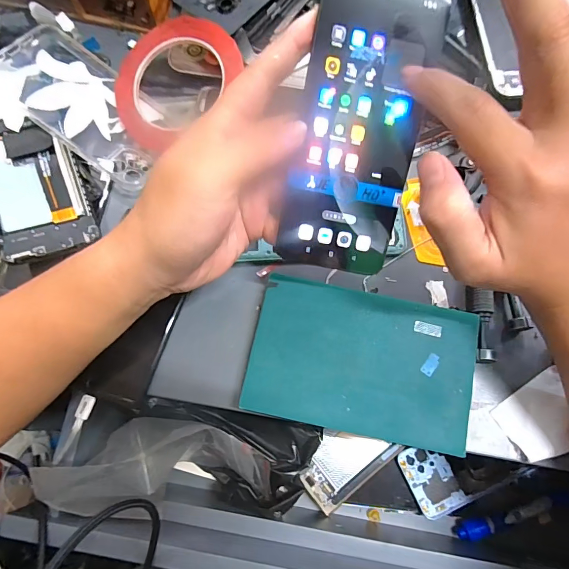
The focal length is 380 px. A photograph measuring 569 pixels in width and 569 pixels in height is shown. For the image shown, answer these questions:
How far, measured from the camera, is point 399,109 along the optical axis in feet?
0.79

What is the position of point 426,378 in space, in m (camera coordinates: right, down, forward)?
(0.105, 0.071, 0.275)

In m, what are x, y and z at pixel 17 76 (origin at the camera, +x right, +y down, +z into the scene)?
(-0.227, -0.174, 0.348)

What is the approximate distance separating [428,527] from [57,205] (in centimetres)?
48.3

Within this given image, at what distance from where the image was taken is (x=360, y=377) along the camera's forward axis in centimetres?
27.6

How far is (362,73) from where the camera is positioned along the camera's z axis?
0.24 meters

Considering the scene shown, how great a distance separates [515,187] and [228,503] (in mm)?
368

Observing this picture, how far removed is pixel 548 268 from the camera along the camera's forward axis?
8.15 inches

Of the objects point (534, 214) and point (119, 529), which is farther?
point (119, 529)

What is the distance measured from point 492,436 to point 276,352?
0.18 metres

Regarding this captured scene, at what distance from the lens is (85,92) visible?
0.35m

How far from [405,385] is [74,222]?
11.40 inches

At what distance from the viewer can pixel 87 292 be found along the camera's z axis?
0.24 metres

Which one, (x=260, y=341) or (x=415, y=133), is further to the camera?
(x=260, y=341)

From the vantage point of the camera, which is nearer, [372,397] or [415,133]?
[415,133]

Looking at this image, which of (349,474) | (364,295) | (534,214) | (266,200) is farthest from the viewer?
(349,474)

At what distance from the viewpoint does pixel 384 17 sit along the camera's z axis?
232 mm

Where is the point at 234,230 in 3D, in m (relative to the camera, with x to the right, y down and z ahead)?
(-0.034, -0.035, 0.269)

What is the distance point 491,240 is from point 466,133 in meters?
0.06

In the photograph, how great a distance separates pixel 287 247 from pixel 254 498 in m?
0.27

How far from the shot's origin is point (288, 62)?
23.5cm

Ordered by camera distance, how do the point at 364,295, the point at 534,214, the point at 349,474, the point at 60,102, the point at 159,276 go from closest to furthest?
the point at 534,214 < the point at 159,276 < the point at 364,295 < the point at 60,102 < the point at 349,474

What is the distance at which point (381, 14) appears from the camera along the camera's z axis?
0.760ft
